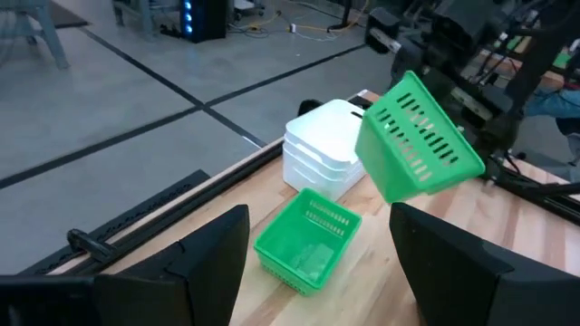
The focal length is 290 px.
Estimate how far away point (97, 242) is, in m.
0.42
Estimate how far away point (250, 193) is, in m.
0.57
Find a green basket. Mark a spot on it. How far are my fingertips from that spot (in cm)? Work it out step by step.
Where the fingertips would meet: pixel (320, 217), depth ≈ 11.0 cm
Green basket: pixel (301, 244), depth ≈ 50.1 cm
Forward = object depth - fingertip depth = 50.1 - 11.0 = 39.1 cm
Right of the fingertips ≈ 0.4 cm
Down from the fingertips ≈ 11.6 cm
Straight-line distance = sqrt(forward^2 + right^2 + down^2) = sqrt(39.1^2 + 0.4^2 + 11.6^2) = 40.8 cm
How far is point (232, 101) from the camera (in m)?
2.40
